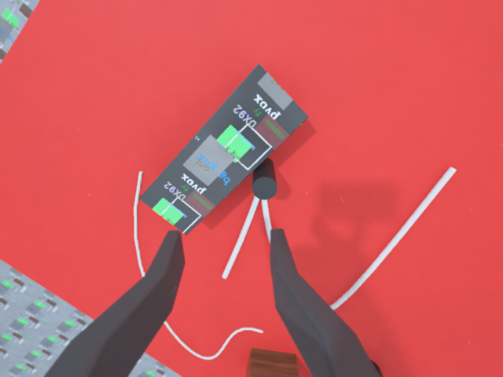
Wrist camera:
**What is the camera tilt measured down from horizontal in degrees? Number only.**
66

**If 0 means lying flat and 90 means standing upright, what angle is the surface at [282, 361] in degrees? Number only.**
90

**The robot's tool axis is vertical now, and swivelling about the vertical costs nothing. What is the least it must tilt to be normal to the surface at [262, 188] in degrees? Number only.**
0

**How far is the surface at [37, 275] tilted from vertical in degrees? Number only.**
90

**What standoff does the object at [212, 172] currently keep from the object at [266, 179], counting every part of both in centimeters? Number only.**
0.5

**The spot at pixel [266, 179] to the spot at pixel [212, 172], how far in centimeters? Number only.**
4.5

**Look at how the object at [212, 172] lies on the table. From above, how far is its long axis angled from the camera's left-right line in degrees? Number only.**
46

